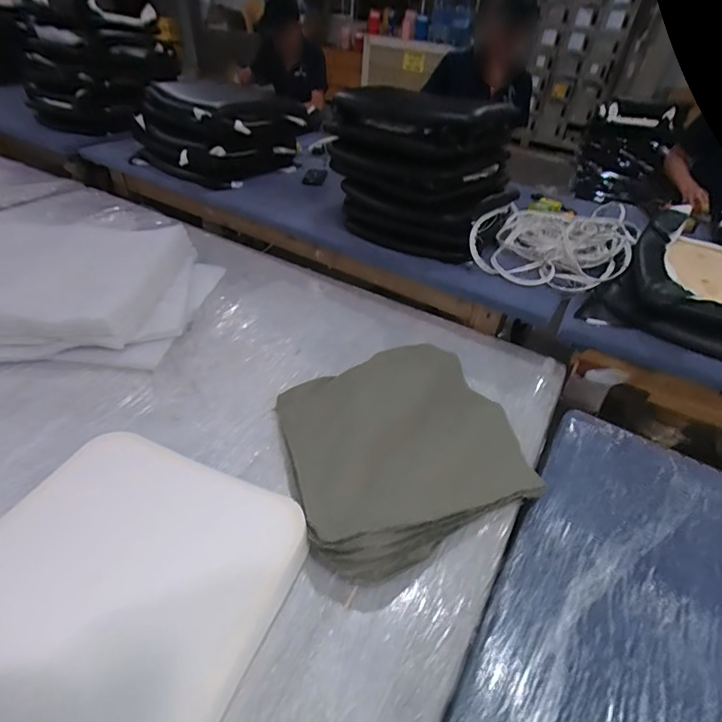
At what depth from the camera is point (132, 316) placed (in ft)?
3.556

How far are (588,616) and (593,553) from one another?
0.114 metres

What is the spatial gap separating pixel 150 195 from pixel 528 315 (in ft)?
5.093

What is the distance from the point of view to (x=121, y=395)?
0.973 m

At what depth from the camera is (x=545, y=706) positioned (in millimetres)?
590

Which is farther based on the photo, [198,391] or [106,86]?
[106,86]

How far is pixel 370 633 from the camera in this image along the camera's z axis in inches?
25.56

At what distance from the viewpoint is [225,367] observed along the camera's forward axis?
1083 mm

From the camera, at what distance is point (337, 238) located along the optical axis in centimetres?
137.1

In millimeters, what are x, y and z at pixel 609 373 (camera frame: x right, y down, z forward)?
(620, 31, 1102)

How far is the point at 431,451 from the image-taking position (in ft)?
2.864

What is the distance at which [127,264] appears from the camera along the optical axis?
1236 mm

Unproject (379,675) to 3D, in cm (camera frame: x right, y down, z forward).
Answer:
(2.6, 43.7, 61.3)

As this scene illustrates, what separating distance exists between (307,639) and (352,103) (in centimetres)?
121.6

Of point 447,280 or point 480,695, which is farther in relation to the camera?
point 447,280

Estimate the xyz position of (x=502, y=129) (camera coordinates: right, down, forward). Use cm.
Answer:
(37.8, -61.7, 117.8)

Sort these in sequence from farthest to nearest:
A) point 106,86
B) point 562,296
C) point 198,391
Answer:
point 106,86 → point 562,296 → point 198,391

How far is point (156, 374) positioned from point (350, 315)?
519 mm

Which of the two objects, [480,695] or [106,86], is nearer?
[480,695]

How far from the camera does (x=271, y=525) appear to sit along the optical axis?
0.711 m

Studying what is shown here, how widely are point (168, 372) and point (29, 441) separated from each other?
0.292 m

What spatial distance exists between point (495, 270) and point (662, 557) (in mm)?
780

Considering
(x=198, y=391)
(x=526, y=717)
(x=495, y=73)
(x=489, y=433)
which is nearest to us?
(x=526, y=717)
